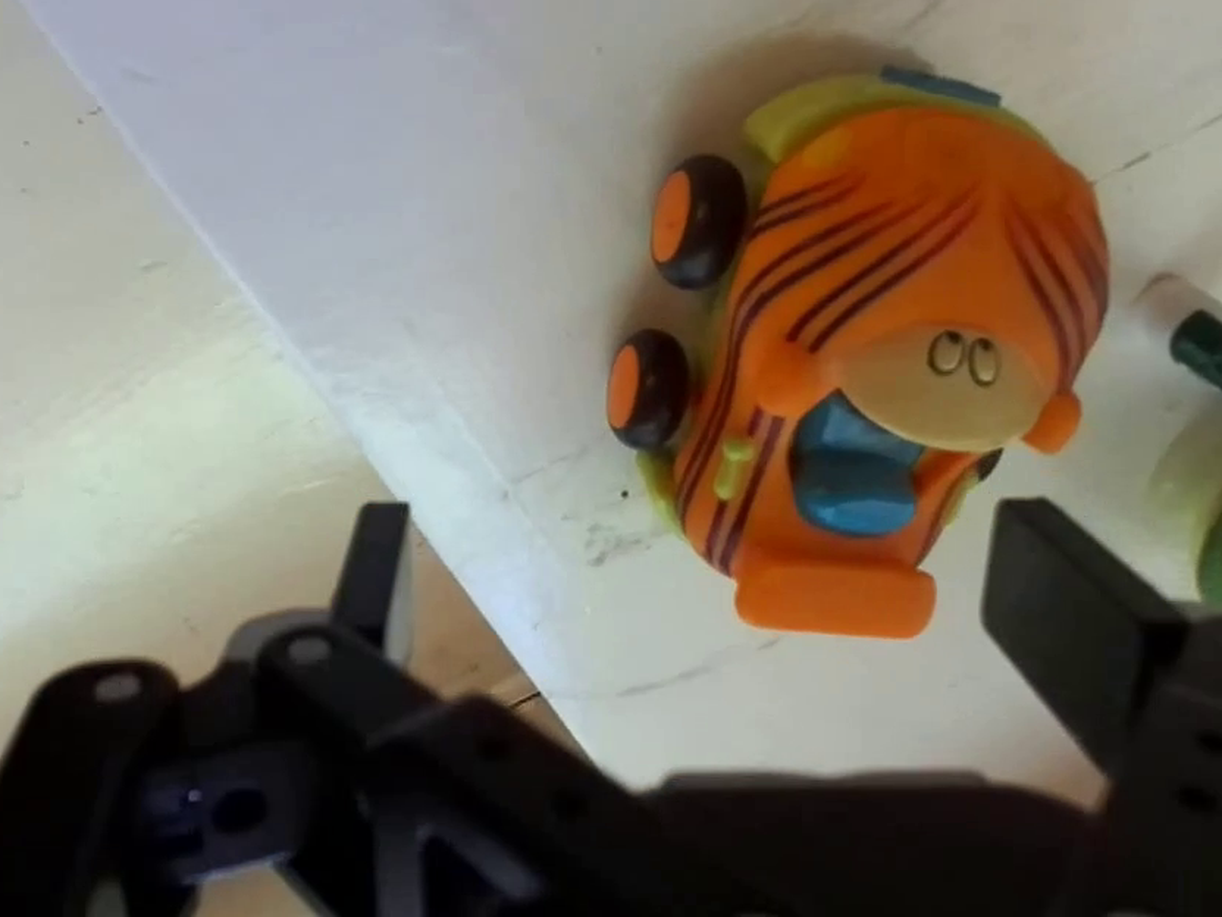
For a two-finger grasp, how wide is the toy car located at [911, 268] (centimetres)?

7.5 centimetres

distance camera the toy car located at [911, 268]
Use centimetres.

20.2 centimetres

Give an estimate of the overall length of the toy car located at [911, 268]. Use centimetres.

12.1 centimetres

